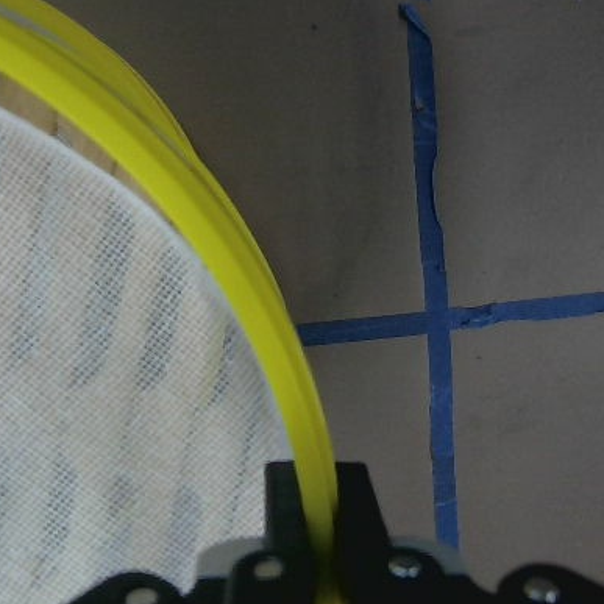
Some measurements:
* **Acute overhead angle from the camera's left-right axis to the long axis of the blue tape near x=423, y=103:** 85 deg
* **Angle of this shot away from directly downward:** 15 deg
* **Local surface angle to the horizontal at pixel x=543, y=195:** 0 deg
